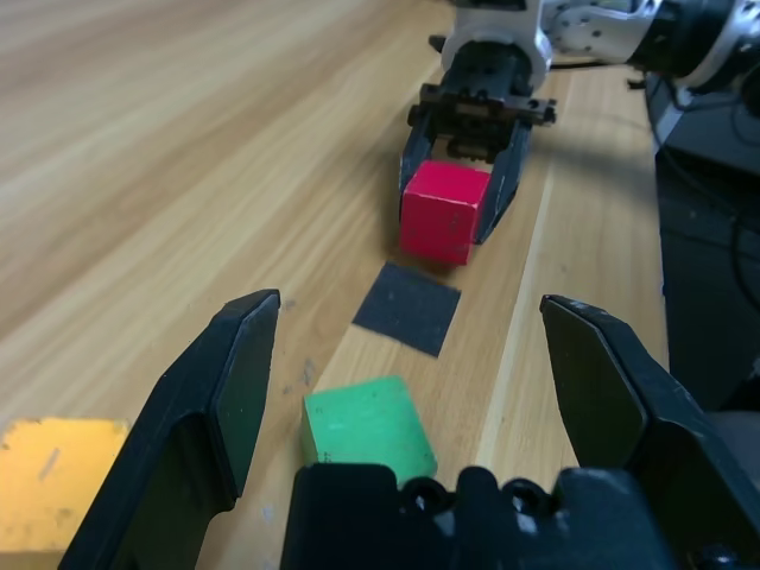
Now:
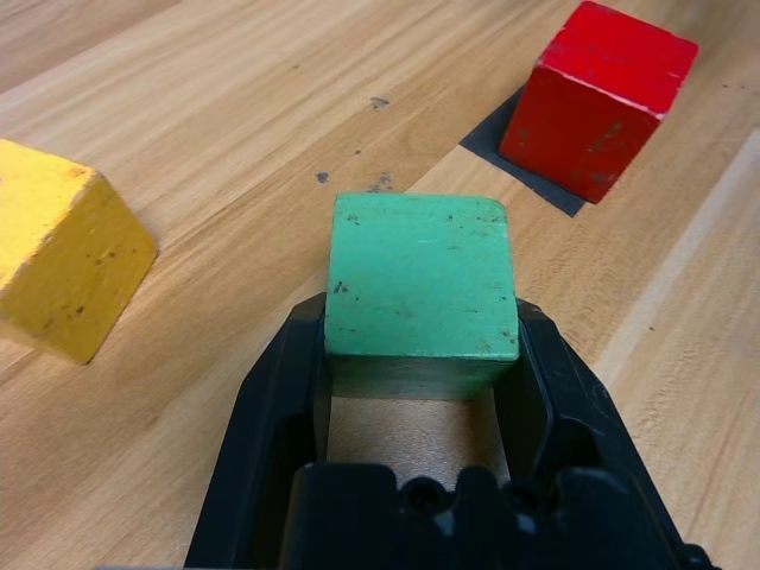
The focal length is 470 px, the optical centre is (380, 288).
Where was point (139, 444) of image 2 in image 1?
out of view
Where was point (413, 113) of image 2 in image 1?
[314, 307]
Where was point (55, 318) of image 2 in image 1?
hidden
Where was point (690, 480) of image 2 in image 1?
hidden
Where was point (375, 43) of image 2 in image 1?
[272, 258]
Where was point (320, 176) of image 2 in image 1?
hidden
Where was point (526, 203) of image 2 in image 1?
[406, 356]
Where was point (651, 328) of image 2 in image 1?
[502, 419]
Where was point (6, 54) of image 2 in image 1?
out of view
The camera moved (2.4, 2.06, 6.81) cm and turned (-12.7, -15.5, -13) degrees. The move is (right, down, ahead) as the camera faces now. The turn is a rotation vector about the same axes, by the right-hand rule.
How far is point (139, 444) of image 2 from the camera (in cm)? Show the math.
Match in image 1: out of view, so can't triangulate
Depth ~ 11.3 cm
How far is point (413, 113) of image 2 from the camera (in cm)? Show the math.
Match in image 1: (314, 307)
Lens distortion: small
Without the rotation = (314, 307) rotated by (12.7, 15.5, 13) degrees = (451, 201)
Parallax in y = 201 - 113 = 88 px
Pixels from centre = 201 - 288 = -87 px
Depth = (focal length * move down - pixels from centre * move ahead) / parallax = (470 * 2.06 - (-87) * 6.81) / 88 = (968.2 - (-592.47)) / 88 = 1560.67 / 88 = 17.7 cm
